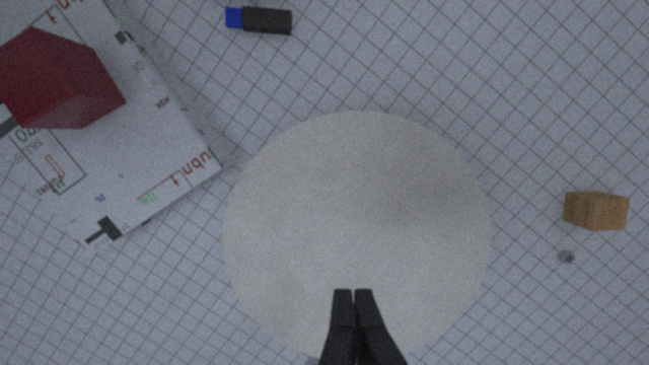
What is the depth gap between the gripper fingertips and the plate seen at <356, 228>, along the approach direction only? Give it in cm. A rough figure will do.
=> 10
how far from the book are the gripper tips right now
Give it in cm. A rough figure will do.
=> 18
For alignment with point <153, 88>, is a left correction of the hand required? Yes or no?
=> Yes.
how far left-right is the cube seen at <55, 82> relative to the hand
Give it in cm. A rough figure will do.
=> left by 15
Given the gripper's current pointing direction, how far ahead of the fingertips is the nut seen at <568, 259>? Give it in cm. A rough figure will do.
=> 10
